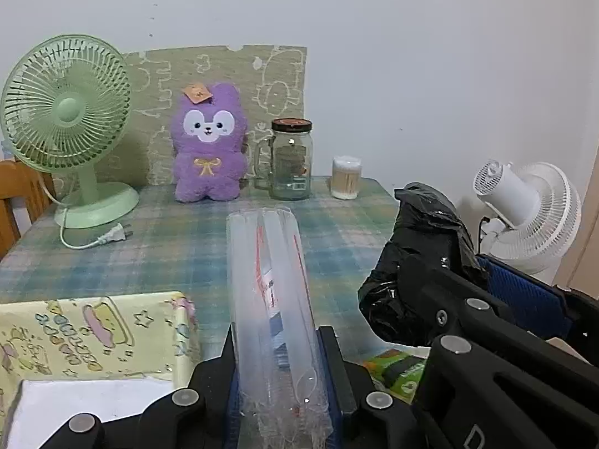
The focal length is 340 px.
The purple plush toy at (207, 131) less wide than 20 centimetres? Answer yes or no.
yes
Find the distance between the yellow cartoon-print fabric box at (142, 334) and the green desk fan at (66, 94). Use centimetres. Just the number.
37.3
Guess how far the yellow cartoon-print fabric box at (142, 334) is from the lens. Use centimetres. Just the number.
24.1
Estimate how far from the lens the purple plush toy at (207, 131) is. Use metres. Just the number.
0.569
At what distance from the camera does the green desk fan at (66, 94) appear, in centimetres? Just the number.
38.3
